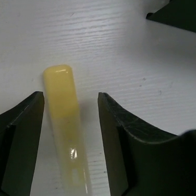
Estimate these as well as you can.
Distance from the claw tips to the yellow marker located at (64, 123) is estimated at 1.4 in.
